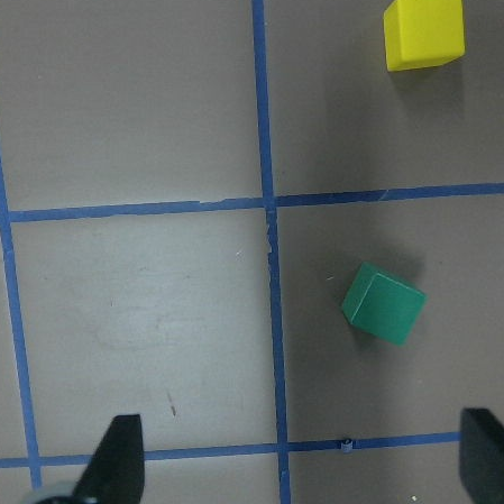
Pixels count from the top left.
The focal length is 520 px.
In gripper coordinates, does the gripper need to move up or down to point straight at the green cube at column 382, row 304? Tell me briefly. Move down.
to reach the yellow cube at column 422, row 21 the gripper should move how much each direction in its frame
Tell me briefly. Shift 11.6cm right, 19.8cm up and 26.4cm forward.
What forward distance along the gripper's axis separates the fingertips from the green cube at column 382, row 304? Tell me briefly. 27.1cm in the pointing direction.
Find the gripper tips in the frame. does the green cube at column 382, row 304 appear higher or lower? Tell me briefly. In the frame, the green cube at column 382, row 304 appears higher than the gripper tips.
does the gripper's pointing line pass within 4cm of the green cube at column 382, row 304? No.
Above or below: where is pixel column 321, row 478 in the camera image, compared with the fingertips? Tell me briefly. Pixel column 321, row 478 appears below the fingertips in the camera image.
